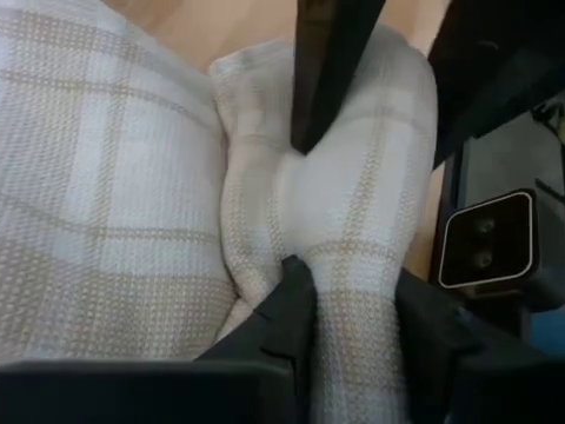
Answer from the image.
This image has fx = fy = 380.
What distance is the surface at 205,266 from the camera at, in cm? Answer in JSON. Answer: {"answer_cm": 12}
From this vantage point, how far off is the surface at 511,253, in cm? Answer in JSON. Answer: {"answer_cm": 15}
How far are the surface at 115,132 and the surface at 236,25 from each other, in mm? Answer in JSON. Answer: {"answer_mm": 90}
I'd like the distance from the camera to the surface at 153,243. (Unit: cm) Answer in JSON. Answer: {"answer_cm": 11}
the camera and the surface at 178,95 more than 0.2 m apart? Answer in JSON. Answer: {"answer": false}
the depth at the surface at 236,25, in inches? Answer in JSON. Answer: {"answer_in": 7}
